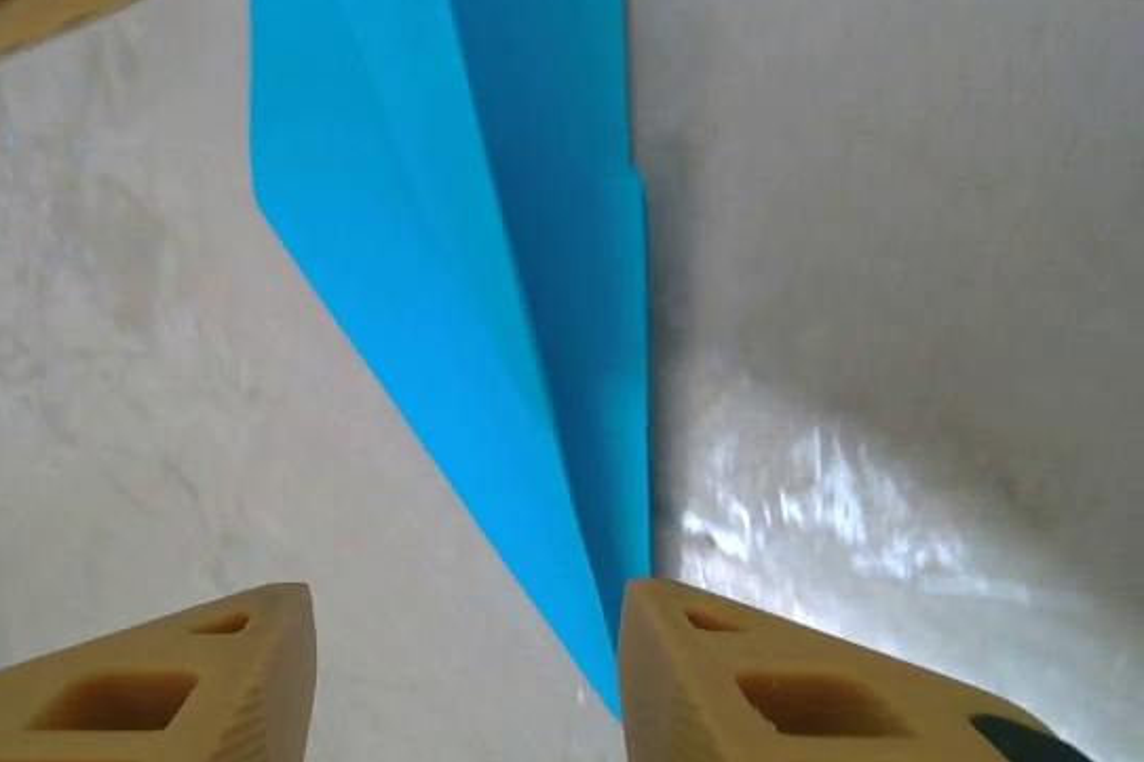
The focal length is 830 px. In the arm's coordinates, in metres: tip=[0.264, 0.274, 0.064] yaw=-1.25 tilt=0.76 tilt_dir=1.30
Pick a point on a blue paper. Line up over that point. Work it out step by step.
Blue paper: pixel (499, 326)
Where the gripper would land: (676, 509)
Offset right in the picture: about -0.034 m
Offset up in the picture: about 0.028 m
Picture right, in the arm's axes = (cos(yaw), sin(yaw)) = (cos(-1.25), sin(-1.25)) = (0.315, -0.949)
Picture up, in the arm's axes = (-sin(yaw), cos(yaw)) = (0.949, 0.315)
Move = offset right * picture right + offset up * picture up = -0.034 * (0.315, -0.949) + 0.028 * (0.949, 0.315) = (0.016, 0.041) m
New position = tip + move = (0.264, 0.274) + (0.016, 0.041) = (0.280, 0.315) m
Length of the move = sqrt(0.016^2 + 0.041^2) = 0.044 m
Lined up to begin with (within 0.02 m)? 0.044 >= 0.02, so no
